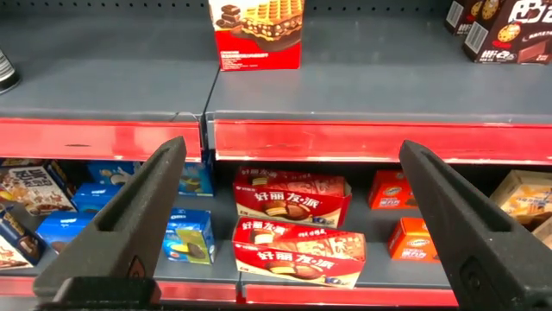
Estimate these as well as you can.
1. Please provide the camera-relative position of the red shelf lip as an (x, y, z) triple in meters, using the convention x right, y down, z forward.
(-0.239, -0.018, 0.290)
